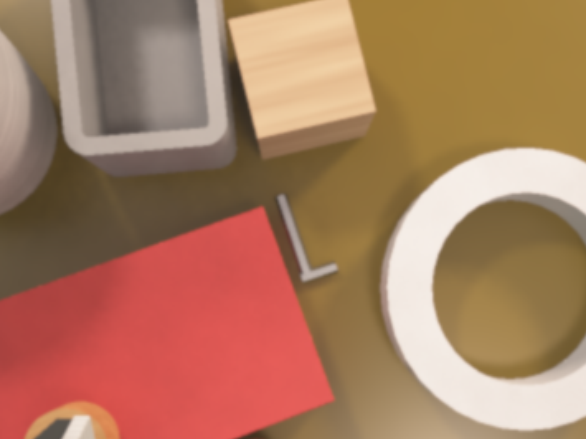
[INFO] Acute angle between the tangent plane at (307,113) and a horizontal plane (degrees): 0
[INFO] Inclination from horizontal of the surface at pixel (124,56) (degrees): 0
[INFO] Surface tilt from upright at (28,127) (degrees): 3
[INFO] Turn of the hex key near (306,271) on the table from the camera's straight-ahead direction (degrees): 19
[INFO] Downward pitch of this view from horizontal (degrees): 84
